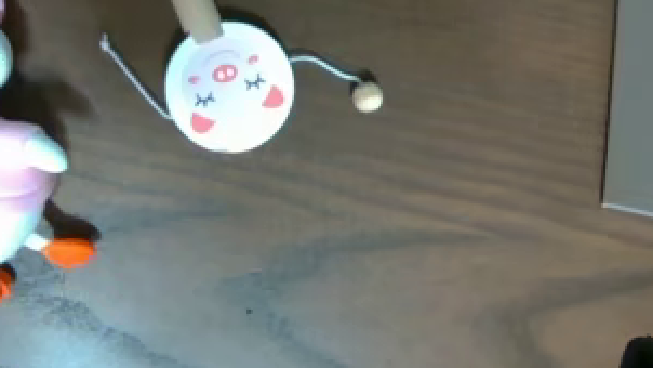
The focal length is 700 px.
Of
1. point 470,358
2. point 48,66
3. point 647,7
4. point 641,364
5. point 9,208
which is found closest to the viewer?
point 641,364

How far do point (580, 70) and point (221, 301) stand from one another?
0.591ft

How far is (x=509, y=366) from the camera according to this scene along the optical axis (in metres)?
0.313

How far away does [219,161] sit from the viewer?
0.909 ft

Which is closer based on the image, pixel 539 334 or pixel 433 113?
pixel 433 113

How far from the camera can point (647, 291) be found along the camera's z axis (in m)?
0.325

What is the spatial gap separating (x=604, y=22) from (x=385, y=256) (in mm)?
138

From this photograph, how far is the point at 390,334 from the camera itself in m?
0.300

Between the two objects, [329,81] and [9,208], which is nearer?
[9,208]

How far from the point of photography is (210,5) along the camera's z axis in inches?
10.19

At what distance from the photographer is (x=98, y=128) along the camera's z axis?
265 mm

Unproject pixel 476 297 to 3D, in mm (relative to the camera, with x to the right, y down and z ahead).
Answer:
(62, 47, 307)

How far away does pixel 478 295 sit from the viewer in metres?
0.307

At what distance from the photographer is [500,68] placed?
0.983 ft

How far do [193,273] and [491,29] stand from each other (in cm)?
15.9

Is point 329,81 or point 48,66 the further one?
point 329,81

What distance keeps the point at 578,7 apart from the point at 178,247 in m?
0.196

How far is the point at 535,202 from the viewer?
0.309m

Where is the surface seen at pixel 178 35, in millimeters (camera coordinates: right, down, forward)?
(-58, -58, 268)

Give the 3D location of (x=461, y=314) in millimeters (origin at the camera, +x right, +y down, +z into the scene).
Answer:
(56, 54, 306)

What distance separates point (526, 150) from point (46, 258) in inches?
7.92

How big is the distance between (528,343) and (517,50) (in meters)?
0.125

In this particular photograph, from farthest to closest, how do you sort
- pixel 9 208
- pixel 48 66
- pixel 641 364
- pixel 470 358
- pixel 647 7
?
pixel 470 358 > pixel 647 7 > pixel 48 66 > pixel 9 208 > pixel 641 364
